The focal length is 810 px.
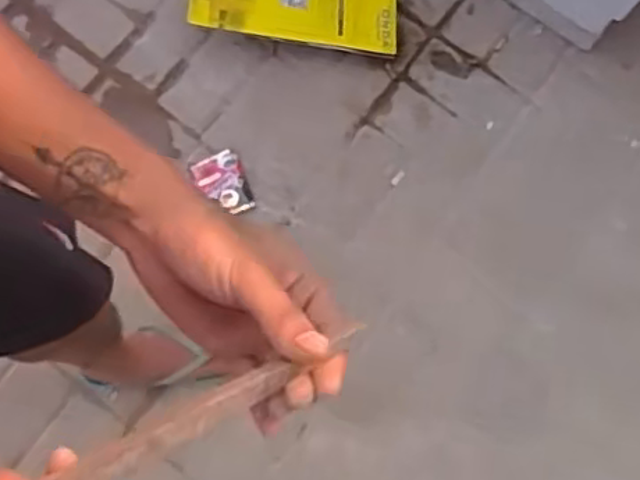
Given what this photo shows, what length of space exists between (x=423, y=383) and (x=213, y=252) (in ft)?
3.19

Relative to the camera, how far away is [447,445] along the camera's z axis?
52.19 inches

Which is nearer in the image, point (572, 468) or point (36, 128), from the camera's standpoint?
point (36, 128)

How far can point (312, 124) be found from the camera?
4.530 feet

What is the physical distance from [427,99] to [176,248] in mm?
1038

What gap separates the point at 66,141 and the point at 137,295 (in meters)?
0.89

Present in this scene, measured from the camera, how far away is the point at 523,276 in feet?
4.40

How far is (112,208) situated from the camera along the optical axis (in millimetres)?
425

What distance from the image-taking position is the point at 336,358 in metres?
0.40

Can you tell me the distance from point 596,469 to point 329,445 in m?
0.41

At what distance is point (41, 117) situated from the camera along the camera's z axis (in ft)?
1.35

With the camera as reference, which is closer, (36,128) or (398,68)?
(36,128)

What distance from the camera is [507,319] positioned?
52.49 inches

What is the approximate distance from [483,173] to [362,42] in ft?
0.99

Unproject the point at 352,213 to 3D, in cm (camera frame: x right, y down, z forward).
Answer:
(5.5, -4.9, 137.4)

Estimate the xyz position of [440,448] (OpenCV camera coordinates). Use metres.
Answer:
(0.187, 0.315, 1.326)

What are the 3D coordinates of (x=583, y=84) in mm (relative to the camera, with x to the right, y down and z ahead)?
(467, -277, 1407)

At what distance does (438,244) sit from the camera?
1.36 m

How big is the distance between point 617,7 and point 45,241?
957 mm

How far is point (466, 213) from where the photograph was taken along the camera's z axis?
1360 millimetres
